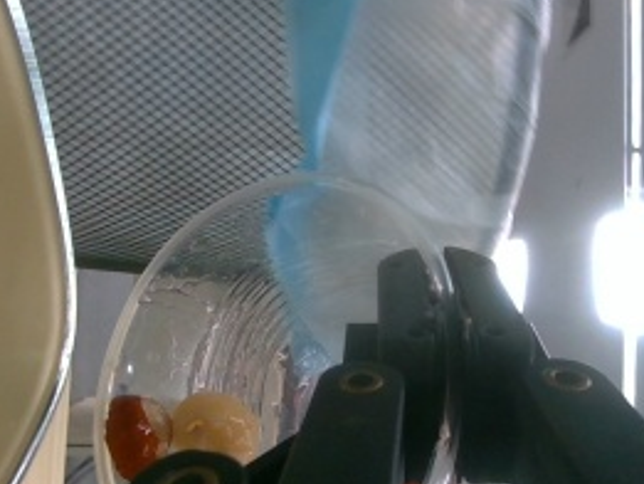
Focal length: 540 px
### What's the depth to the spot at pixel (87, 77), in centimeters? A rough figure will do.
18 cm

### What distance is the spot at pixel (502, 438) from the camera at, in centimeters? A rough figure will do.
7 cm

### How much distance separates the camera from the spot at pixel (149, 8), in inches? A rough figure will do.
7 in

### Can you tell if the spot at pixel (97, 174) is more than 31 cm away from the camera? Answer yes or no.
no

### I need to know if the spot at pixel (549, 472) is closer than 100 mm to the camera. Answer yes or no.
yes

